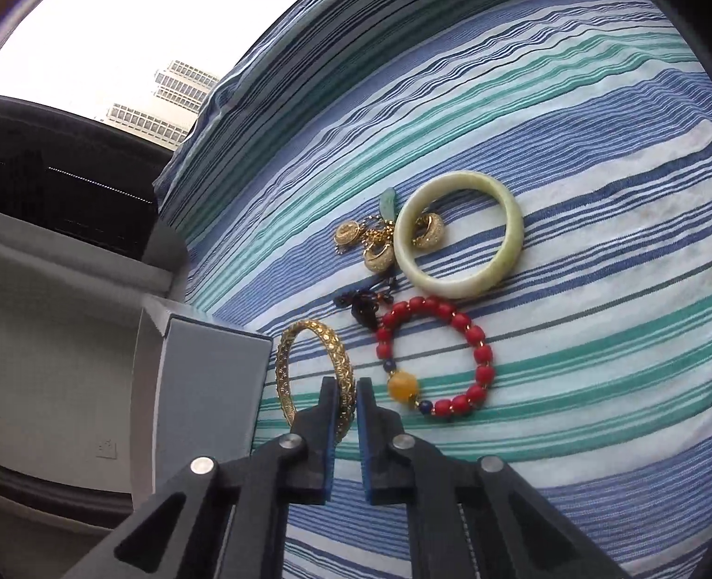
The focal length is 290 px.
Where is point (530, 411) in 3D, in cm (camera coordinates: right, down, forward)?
(8.0, 5.4, 10.4)

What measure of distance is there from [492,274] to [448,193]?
0.067 metres

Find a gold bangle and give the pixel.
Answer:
[289,359]

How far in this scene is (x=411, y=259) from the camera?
158 mm

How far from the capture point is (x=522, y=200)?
133 mm

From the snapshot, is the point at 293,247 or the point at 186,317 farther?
the point at 293,247

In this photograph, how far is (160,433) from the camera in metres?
0.170

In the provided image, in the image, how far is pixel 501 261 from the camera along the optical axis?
4.95 inches

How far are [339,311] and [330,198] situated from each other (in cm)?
11.2

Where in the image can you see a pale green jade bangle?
[462,280]

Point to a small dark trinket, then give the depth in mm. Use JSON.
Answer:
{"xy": [364, 308], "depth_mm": 179}

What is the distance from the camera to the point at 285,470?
6.7 centimetres

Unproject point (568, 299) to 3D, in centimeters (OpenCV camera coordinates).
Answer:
(9.8, 0.3, 10.6)

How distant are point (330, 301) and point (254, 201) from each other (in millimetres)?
261

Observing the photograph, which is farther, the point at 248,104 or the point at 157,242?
the point at 157,242

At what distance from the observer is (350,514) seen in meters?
0.145

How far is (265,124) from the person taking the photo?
361 mm

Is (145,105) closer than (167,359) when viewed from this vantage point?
No

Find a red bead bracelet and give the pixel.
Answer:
(476, 355)

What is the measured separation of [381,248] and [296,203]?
0.486 ft

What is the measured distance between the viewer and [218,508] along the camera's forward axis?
0.172ft
